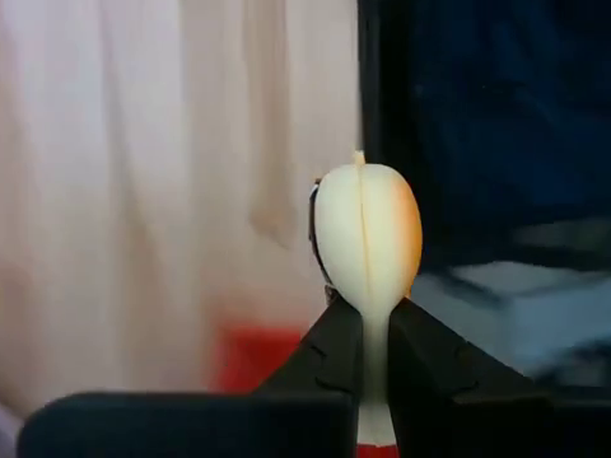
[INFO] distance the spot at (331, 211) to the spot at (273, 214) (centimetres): 21.6
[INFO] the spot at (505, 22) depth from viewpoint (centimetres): 34.6
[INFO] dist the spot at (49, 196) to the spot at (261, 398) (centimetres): 27.0
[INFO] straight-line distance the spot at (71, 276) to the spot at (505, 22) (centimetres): 39.1
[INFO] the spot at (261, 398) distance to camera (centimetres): 3.5
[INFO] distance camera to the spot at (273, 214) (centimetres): 31.7
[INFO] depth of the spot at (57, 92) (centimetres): 25.5
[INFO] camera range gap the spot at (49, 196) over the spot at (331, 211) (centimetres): 15.4
